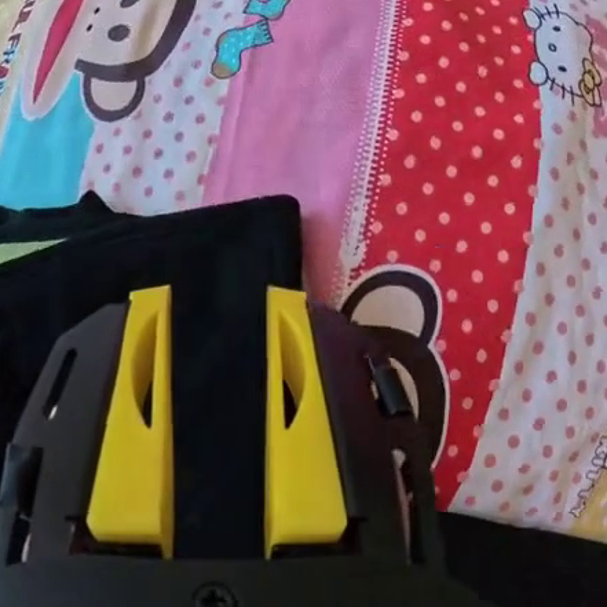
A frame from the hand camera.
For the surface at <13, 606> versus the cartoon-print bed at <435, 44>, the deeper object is the cartoon-print bed at <435, 44>.
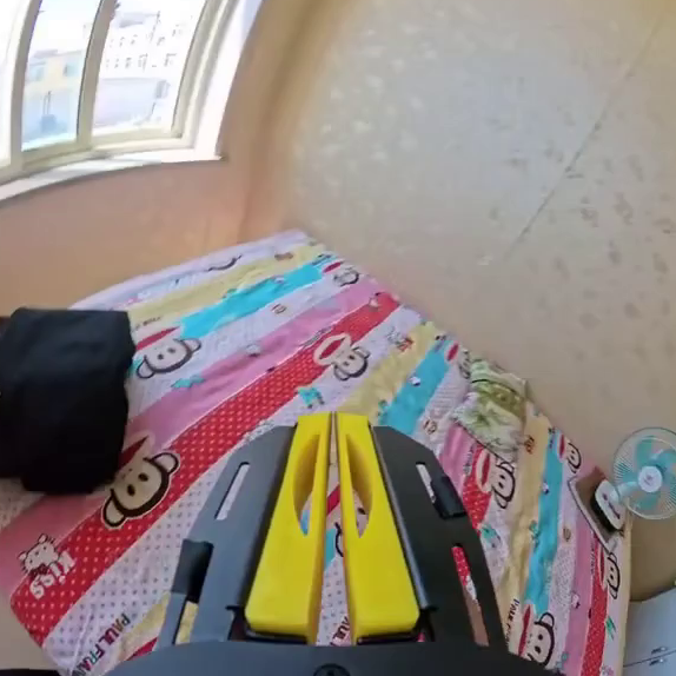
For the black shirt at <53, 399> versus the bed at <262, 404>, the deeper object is the bed.
